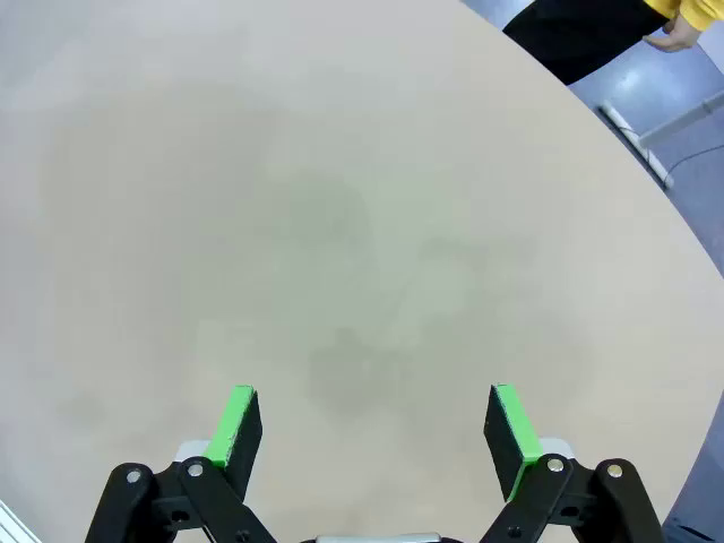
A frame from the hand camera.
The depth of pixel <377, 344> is 27 centimetres.
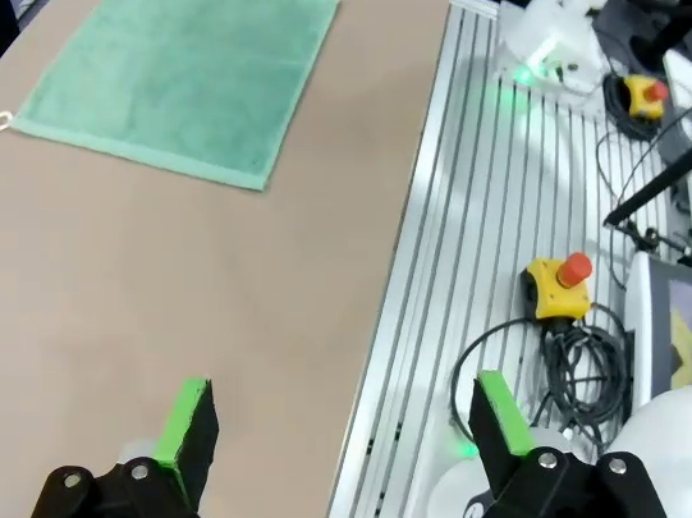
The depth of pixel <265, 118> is 50 centimetres.
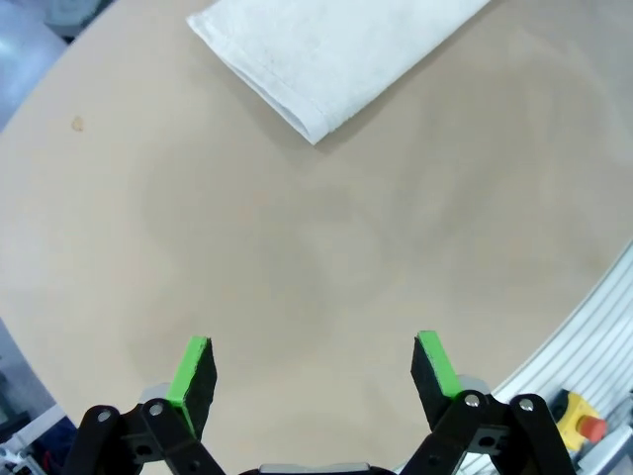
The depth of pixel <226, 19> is 30 centimetres.
